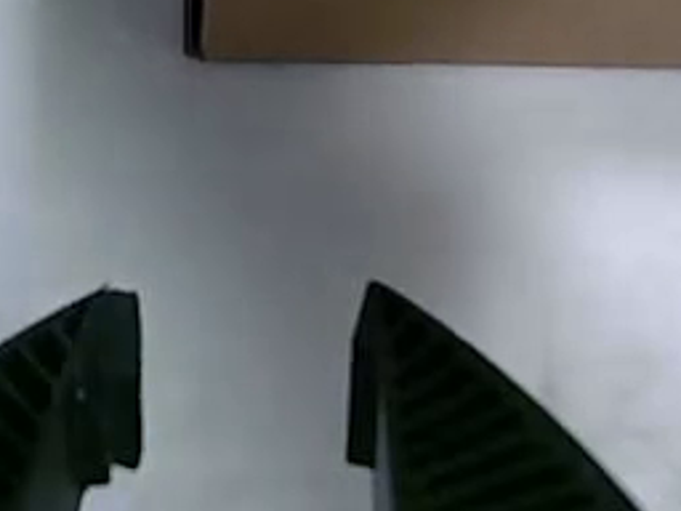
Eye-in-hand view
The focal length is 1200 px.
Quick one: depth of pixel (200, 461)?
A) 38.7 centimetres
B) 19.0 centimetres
B
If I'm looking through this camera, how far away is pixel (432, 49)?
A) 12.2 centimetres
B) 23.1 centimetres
B
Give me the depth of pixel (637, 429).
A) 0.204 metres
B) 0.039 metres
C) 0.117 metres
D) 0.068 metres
A
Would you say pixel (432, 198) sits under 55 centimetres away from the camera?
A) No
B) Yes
B
